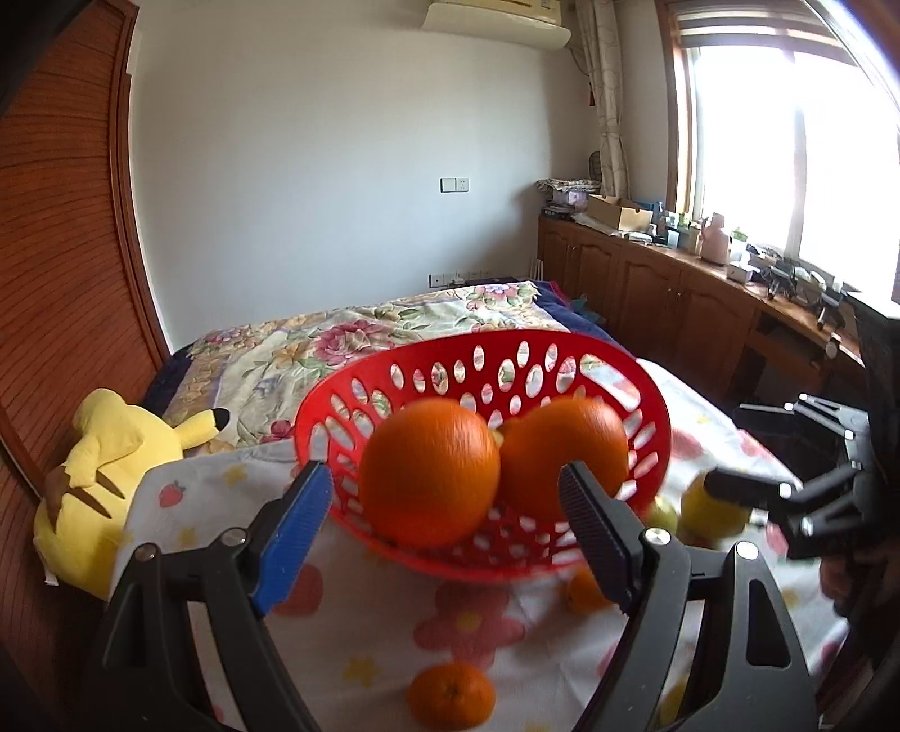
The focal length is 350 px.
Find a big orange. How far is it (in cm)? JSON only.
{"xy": [429, 466], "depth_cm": 15.8}
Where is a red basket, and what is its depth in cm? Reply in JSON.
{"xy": [501, 374], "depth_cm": 32.9}
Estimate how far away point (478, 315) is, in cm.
125.2
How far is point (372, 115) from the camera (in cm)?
150.3
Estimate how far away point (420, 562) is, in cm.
13.0
